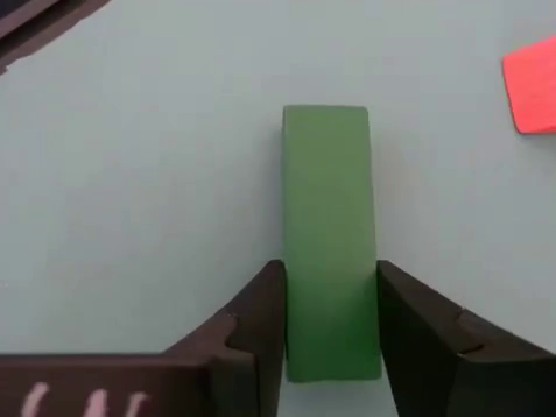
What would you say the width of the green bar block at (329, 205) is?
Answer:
Best guess: 2.3 cm.
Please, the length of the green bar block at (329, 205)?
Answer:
I'd say 6.9 cm.
